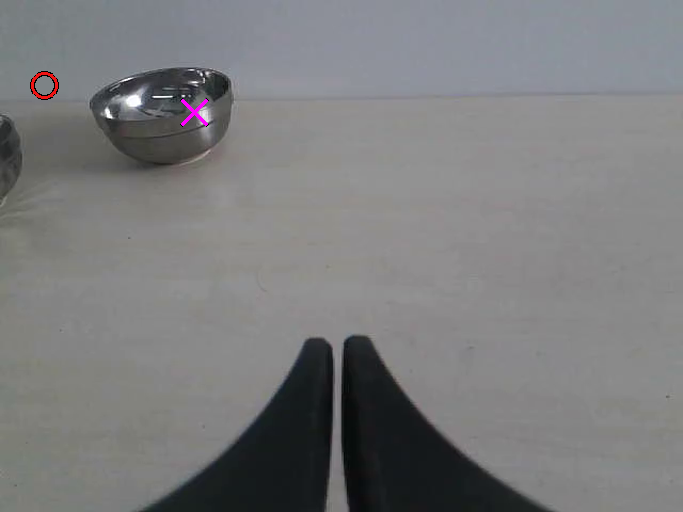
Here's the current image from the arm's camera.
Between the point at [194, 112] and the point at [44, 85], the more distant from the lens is the point at [44, 85].
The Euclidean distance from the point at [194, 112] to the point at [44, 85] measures 32.9 cm.
